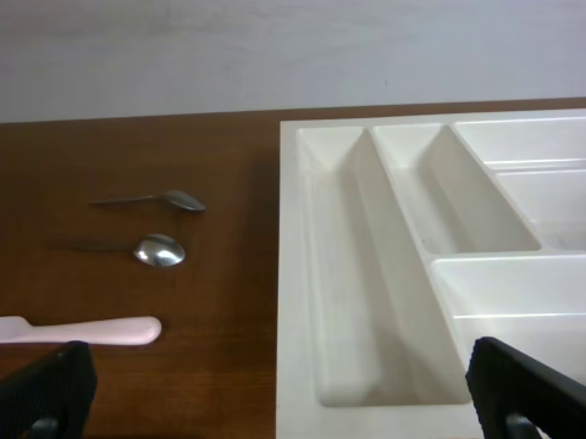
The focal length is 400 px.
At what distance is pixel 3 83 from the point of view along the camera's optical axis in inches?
21.48

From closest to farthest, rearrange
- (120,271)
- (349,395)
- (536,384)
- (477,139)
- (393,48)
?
(536,384) → (349,395) → (120,271) → (477,139) → (393,48)

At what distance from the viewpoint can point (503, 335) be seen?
0.262m

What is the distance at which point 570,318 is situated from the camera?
10.65 inches

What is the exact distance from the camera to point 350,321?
27.6 centimetres

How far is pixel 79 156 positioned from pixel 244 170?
0.715 ft

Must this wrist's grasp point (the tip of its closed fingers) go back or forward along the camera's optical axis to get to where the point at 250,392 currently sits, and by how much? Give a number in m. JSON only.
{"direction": "forward", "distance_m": 0.142}

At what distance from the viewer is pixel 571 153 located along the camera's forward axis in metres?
0.429

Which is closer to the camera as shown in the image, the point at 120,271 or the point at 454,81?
the point at 120,271

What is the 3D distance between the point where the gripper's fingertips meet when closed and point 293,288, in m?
0.135

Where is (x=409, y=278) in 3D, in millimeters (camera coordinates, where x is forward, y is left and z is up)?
(261, -76, -39)

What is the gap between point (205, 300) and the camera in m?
0.296

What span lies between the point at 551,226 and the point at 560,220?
1.5 cm

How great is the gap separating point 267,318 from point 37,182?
338 millimetres

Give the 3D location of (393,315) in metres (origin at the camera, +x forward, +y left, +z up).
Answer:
(0.276, -0.070, -0.067)

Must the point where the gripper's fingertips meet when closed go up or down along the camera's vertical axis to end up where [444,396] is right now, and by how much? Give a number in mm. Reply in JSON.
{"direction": "down", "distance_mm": 61}

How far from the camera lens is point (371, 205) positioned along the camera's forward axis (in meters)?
0.360

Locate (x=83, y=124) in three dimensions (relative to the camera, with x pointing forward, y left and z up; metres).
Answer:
(0.568, 0.305, 0.138)

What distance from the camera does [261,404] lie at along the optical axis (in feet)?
0.758

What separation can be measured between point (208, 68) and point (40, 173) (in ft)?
0.824

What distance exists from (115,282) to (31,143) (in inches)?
13.32

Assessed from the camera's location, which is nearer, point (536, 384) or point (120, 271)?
point (536, 384)

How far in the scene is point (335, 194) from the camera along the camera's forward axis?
401 millimetres

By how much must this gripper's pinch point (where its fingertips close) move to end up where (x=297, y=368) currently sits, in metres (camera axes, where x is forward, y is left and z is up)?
(0.095, -0.005, -0.038)

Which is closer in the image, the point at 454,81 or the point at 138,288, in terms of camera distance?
the point at 138,288

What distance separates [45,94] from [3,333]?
41.2cm

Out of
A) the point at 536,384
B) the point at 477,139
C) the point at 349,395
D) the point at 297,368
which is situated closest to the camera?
the point at 536,384
